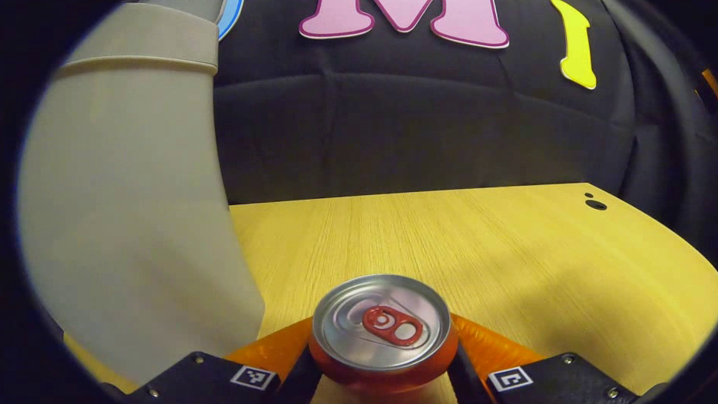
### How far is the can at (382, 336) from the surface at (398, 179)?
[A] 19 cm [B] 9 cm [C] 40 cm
C

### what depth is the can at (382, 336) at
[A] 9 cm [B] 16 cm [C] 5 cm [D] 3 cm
A

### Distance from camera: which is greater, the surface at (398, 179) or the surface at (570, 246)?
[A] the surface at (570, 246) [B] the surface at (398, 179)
B

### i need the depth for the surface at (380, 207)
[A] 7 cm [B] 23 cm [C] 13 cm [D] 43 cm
D

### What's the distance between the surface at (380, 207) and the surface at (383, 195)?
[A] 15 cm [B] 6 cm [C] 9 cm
B

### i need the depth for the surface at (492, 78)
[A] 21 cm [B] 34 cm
B

